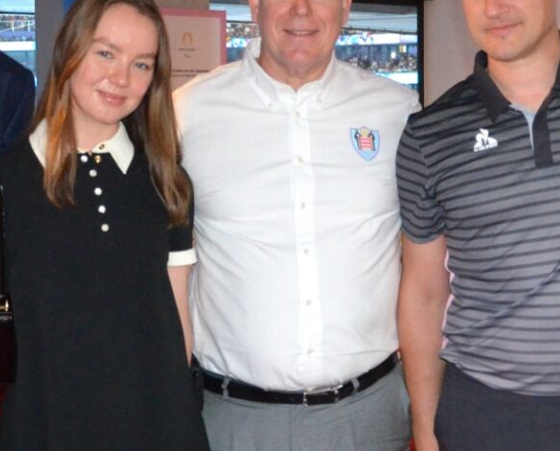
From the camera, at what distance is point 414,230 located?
2.63m

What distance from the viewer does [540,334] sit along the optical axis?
8.09 feet

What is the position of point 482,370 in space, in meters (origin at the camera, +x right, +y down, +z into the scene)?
(0.41, 0.30, 2.54)

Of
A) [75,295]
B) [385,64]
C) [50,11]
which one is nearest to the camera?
[75,295]

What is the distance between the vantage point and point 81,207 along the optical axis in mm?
2359

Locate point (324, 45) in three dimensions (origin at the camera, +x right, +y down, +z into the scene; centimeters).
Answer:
(9, -37, 263)

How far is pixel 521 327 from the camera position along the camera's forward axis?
2.48m

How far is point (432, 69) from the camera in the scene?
13508mm

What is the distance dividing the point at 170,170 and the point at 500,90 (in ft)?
2.24

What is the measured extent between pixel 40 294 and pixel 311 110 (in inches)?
28.3

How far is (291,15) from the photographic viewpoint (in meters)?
2.63

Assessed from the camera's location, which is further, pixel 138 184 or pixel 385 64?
pixel 385 64

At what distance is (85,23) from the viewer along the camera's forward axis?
237cm

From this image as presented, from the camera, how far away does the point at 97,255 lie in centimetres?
235

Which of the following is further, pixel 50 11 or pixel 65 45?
pixel 50 11

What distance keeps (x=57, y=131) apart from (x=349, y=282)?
2.26 feet

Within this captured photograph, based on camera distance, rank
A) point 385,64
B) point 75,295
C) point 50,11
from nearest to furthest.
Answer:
point 75,295 → point 50,11 → point 385,64

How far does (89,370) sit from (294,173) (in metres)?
0.62

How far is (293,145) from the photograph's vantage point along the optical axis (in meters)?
2.64

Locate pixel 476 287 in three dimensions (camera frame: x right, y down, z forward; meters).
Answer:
(0.40, 0.13, 2.55)

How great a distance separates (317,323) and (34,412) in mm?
619

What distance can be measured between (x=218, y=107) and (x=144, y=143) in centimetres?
27

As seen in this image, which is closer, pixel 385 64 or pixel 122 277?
pixel 122 277
